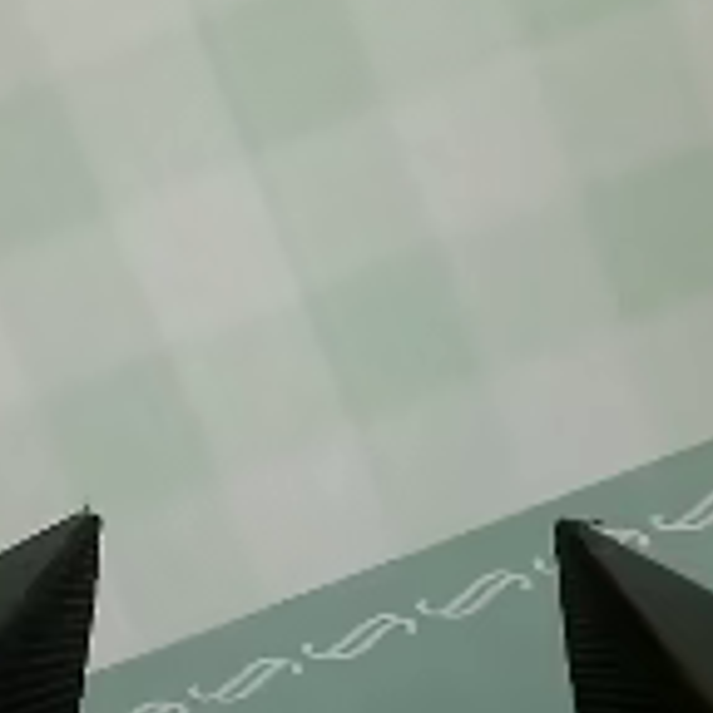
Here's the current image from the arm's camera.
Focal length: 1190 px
Query: Is the spot at pixel (433, 398) out past 60 centimeters from the camera? (Y/N)
Result: N
Query: Where along the depth axis is the spot at pixel (497, 27), counting from the camera?
Result: 31 centimeters
Query: Looking at this photo, what's the depth of the spot at pixel (507, 477)?
Result: 33 centimeters
Query: What's the distance from my viewpoint to the spot at pixel (705, 334)?
Result: 33 centimeters
